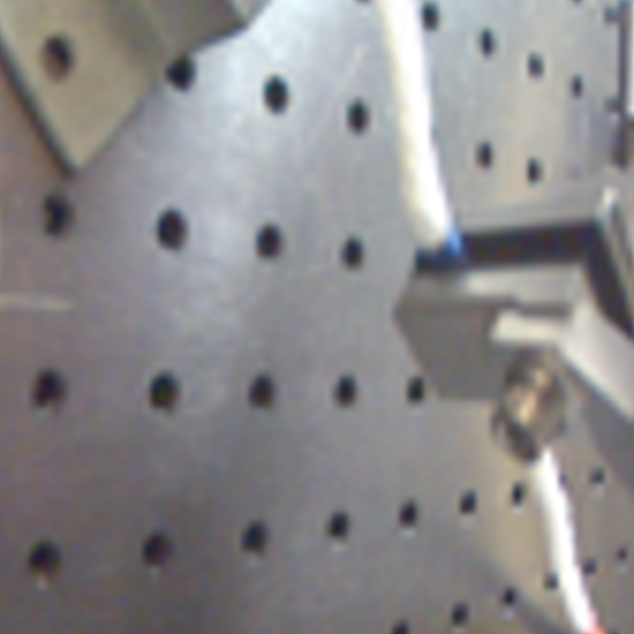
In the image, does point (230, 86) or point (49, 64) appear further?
point (230, 86)

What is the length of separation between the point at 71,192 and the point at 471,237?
0.239 feet

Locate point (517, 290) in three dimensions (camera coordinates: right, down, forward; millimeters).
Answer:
(30, -3, 116)

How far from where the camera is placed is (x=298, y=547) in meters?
0.181

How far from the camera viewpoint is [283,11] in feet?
0.563

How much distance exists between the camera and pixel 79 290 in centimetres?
14.3

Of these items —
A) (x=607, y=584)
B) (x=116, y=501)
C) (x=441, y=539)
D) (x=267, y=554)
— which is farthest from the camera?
(x=607, y=584)

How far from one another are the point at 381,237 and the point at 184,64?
60mm

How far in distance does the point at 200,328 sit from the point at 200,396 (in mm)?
11

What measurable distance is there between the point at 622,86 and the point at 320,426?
167 millimetres

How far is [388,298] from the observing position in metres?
0.197

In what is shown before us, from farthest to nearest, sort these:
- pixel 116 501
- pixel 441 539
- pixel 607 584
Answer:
pixel 607 584, pixel 441 539, pixel 116 501

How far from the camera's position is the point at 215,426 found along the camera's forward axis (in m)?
0.165

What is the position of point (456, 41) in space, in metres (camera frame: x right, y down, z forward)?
(0.039, -0.057, 0.211)

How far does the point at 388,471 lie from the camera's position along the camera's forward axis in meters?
0.199

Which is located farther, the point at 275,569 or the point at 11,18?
the point at 275,569

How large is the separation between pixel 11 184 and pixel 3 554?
0.051 metres

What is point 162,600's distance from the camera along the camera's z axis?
0.158m

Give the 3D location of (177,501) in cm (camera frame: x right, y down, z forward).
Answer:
(-2.8, 2.8, 15.9)

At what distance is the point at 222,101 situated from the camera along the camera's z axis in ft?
0.534

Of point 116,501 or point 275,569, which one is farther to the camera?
point 275,569

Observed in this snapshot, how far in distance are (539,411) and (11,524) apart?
93 millimetres

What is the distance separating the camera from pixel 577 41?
0.834ft
